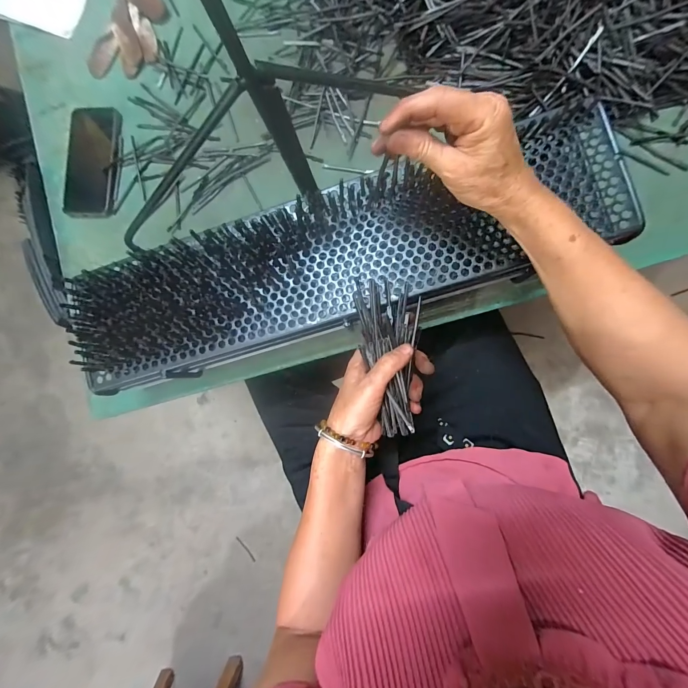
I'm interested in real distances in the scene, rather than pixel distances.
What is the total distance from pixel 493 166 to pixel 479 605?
11.91 inches

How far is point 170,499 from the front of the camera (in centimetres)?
110.2

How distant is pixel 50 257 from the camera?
0.47 metres

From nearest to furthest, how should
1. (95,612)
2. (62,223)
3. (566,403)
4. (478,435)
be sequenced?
1. (478,435)
2. (62,223)
3. (566,403)
4. (95,612)

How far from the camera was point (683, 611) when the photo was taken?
0.16m

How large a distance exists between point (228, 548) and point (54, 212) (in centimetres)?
110.2

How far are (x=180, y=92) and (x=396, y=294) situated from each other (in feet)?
1.50

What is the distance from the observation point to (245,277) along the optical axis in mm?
348

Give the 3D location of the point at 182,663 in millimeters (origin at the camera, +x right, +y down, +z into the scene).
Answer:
(-565, 1117, 1103)

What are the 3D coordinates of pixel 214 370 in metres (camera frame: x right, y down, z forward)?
(-0.180, 0.037, 0.439)

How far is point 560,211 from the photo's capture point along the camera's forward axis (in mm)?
252

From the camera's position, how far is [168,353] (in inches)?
13.96

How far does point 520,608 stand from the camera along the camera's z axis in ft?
0.63

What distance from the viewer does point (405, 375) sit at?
1.055 feet

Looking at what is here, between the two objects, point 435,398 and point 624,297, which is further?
point 435,398

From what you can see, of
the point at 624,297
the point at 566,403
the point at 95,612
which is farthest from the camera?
the point at 95,612

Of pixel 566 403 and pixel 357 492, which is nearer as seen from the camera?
pixel 357 492

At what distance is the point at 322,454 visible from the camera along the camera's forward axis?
31.1 centimetres

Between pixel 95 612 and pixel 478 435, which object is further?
pixel 95 612

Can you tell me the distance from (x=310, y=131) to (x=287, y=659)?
0.59m

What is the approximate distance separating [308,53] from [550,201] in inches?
15.97

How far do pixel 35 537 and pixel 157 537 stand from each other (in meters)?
0.47

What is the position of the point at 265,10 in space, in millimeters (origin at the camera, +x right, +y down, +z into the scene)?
(-115, -487, 460)
